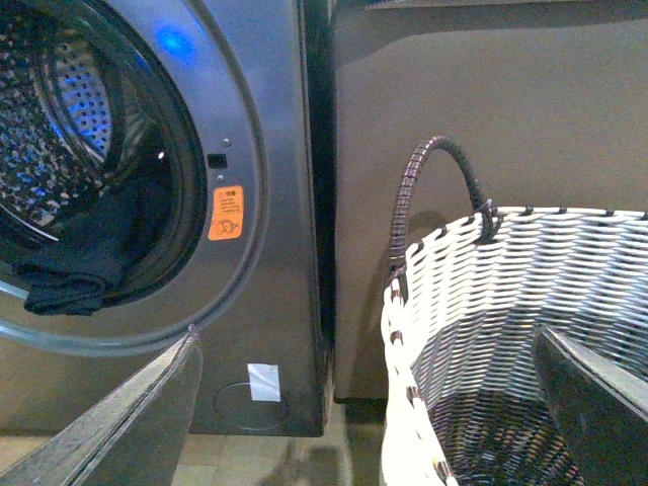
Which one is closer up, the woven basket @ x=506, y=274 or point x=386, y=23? Point x=386, y=23
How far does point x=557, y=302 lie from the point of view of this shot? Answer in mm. 388 mm
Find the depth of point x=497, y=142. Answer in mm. 308 mm
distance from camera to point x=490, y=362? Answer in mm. 431 mm
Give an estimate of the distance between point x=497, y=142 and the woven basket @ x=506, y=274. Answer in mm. 133 mm
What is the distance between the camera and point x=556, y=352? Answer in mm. 89 mm
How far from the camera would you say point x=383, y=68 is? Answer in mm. 287 mm
